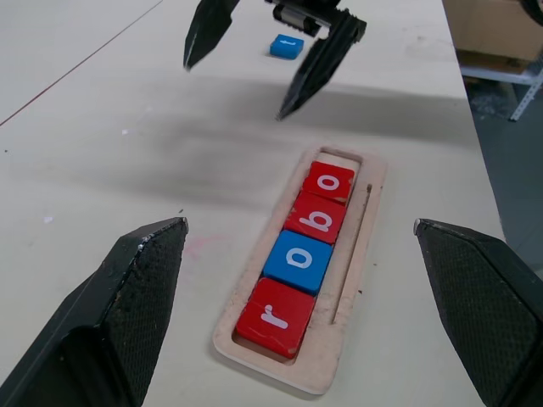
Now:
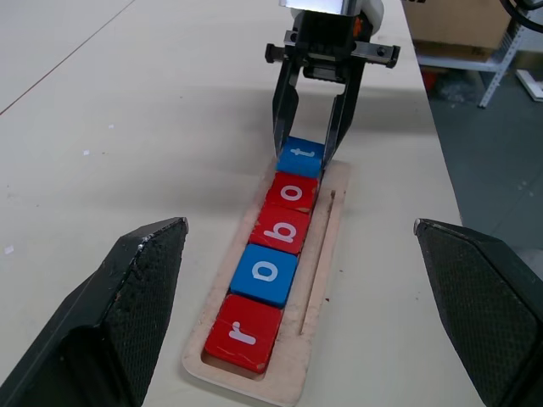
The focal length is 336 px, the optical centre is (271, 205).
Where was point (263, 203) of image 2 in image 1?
[299, 190]
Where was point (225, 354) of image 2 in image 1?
[256, 335]
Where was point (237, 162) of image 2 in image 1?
[272, 150]
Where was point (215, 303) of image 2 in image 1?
[248, 285]
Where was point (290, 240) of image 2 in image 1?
[325, 229]
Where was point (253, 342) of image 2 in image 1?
[285, 326]
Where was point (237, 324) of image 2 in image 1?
[269, 307]
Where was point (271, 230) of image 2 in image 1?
[307, 218]
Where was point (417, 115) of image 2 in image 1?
[456, 117]
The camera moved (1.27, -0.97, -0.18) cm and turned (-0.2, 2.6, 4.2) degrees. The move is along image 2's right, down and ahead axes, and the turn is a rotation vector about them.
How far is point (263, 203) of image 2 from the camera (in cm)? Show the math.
In image 1: (299, 190)
Lens distortion: small
With the camera's turn undone = (299, 190) rotated by (0.2, -2.6, -4.2) degrees = (282, 187)
Shift in x = 282 − 263 = 19 px
Pixels from centre = 282 − 271 = 11 px
Depth = (focal length × move right − pixels from centre × move ahead) / shift = (336 × 1.27 − 11 × (-0.18)) / 19 = (426.72 − (-1.98)) / 19 = 428.7 / 19 = 22.6 cm
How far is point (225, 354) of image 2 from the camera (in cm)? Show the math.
In image 1: (256, 335)
Lens distortion: small
With the camera's turn undone = (256, 335) rotated by (0.2, -2.6, -4.2) degrees = (250, 335)
Shift in x = 250 − 225 = 25 px
Pixels from centre = 250 − 271 = -21 px
Depth = (focal length × move right − pixels from centre × move ahead) / shift = (336 × 1.27 − (-21) × (-0.18)) / 25 = (426.72 − 3.78) / 25 = 422.94 / 25 = 16.9 cm
